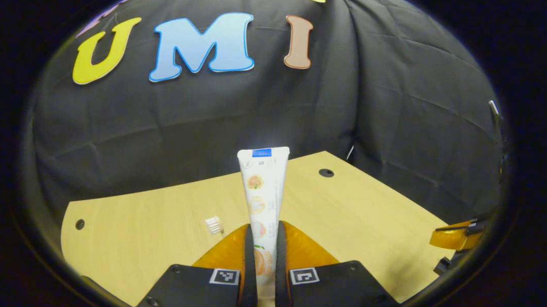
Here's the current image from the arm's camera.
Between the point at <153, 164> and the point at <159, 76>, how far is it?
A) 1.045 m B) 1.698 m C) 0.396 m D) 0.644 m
C
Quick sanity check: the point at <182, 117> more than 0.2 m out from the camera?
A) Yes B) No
A
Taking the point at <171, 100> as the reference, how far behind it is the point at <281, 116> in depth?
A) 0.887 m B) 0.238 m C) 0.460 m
B
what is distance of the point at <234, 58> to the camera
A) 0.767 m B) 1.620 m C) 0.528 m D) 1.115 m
C
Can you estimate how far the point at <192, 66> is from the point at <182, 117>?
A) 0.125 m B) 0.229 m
B
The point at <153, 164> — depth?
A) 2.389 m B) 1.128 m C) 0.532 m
C
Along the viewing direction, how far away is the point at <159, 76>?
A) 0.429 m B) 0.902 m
A
